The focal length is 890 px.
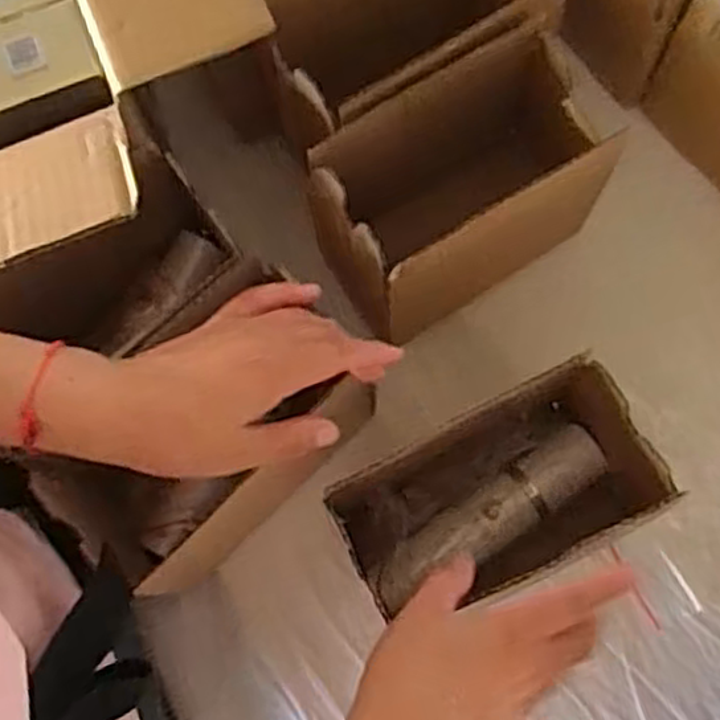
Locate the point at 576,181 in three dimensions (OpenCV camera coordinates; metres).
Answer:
(0.132, -0.108, 0.536)

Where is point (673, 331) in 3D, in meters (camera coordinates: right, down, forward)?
(0.240, -0.022, 0.676)

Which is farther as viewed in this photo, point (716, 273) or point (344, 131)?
point (716, 273)

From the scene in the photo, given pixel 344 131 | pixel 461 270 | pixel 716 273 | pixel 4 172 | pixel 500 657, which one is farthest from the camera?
pixel 716 273

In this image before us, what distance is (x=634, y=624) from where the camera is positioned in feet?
2.035

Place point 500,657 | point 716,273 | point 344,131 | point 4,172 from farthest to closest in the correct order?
1. point 716,273
2. point 344,131
3. point 4,172
4. point 500,657

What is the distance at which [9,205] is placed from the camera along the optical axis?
0.454 m

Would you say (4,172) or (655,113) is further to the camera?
(655,113)

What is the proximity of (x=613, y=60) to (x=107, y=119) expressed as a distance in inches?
15.48

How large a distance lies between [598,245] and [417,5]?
23.3 cm

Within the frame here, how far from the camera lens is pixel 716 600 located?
0.613m

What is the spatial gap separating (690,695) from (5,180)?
1.783 feet

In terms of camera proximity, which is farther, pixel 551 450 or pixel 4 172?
pixel 551 450

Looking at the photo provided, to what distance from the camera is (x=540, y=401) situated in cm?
58.5

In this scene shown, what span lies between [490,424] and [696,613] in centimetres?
20.0

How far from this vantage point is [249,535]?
646mm

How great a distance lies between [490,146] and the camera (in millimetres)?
706

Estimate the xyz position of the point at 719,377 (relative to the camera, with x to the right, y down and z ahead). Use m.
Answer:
(0.266, 0.013, 0.655)

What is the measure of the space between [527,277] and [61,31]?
0.380 metres

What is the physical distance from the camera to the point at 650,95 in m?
0.673

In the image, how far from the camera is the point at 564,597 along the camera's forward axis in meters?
0.428

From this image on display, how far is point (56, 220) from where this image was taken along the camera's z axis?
0.433 meters

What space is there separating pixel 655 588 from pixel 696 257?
0.253 m
